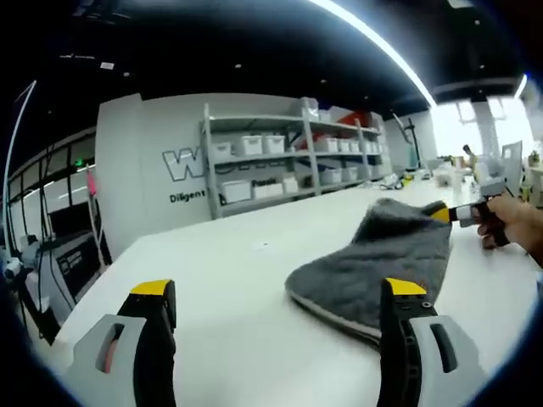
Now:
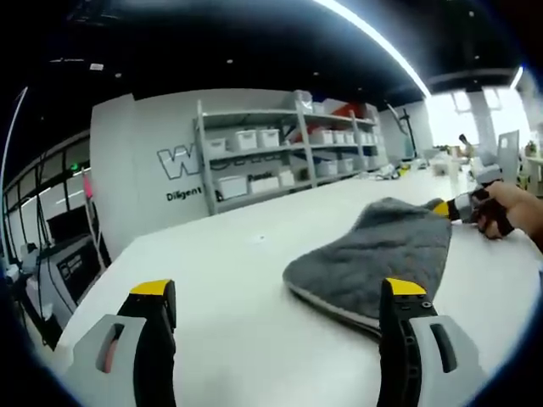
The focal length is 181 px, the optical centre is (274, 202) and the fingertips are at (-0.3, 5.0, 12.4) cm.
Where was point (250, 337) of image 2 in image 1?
[251, 342]
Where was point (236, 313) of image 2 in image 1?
[237, 318]
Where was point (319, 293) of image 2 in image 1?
[321, 302]
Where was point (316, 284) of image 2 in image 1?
[317, 293]
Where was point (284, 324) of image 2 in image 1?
[285, 331]
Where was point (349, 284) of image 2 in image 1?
[350, 293]
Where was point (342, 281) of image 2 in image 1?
[343, 290]
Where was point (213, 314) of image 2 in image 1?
[214, 317]
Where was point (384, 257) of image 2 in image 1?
[385, 268]
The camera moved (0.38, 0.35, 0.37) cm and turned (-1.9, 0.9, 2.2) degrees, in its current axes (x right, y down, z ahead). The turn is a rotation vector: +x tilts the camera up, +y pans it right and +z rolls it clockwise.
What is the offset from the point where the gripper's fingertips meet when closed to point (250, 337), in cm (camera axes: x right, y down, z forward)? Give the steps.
In image 1: (251, 342)
Lens distortion: too large to triangulate
Depth by eye ≈ 14.4 cm
Right of the camera ≈ -2.4 cm
Down from the camera ≈ 13.7 cm
Offset = (right, down, depth) − fingertips = (-2.4, 13.7, 14.4) − (-0.3, 5.0, 12.4) = (-2.1, 8.7, 2.0) cm
Between the fingers? no
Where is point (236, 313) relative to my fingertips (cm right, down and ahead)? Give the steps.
In image 1: (237, 318)
Lens distortion: too large to triangulate
Depth by eye ≈ 18.7 cm
Right of the camera ≈ -4.7 cm
Down from the camera ≈ 13.5 cm
Offset = (right, down, depth) − fingertips = (-4.7, 13.5, 18.7) − (-0.3, 5.0, 12.4) = (-4.4, 8.5, 6.3) cm
Between the fingers? no
